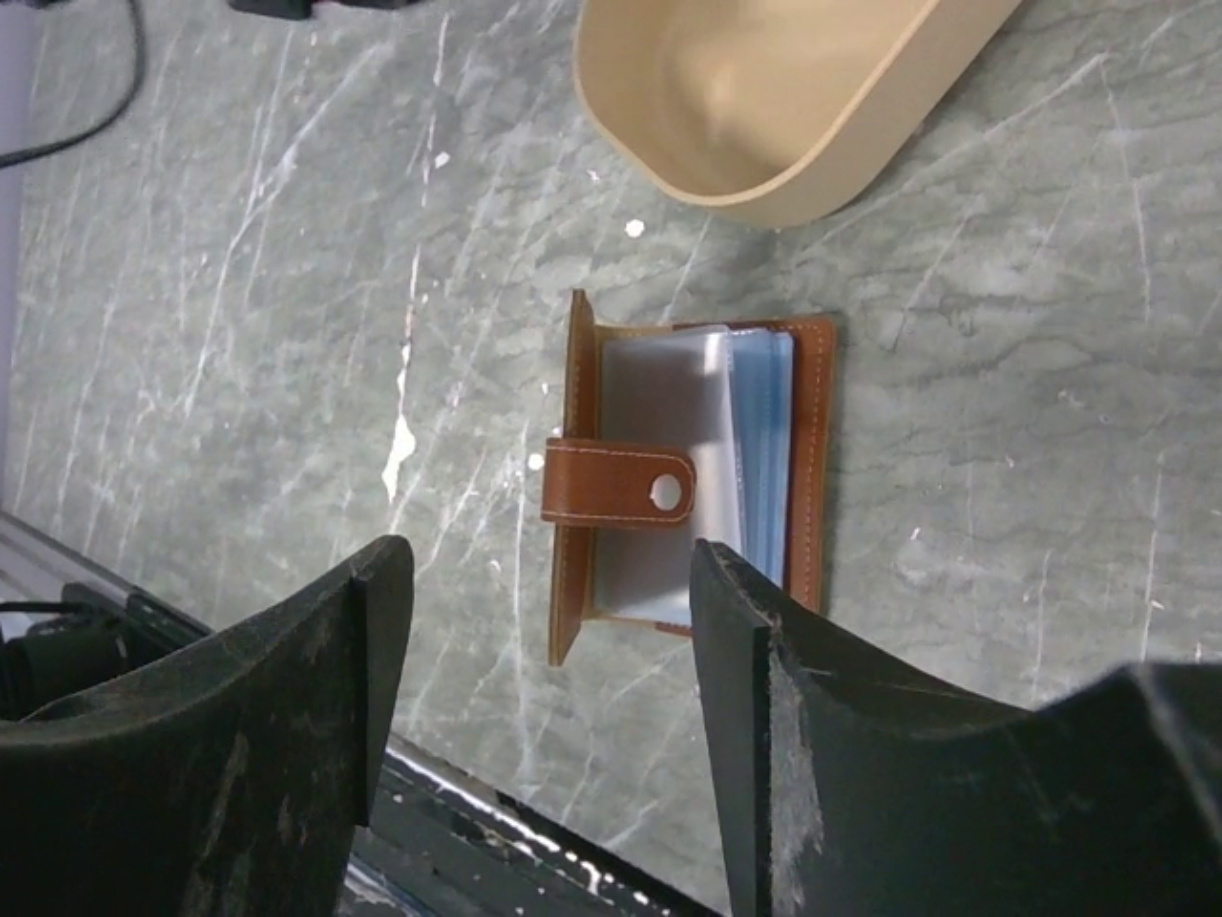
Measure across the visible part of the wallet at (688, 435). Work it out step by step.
True size: about 9.9 cm
Edges: (676, 633), (695, 326)
Size in pixels = sqrt((695 - 676)^2 + (633 - 326)^2) = 308 px
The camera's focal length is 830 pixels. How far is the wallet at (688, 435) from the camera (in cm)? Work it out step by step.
Depth = focal length * true size / size in pixels = 830 * 9.9 / 308 = 26.7 cm
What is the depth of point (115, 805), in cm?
5.5
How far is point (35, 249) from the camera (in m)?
0.652
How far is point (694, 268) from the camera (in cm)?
28.0
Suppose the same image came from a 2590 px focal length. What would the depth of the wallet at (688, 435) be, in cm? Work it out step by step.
Depth = focal length * true size / size in pixels = 2590 * 9.9 / 308 = 83.2 cm
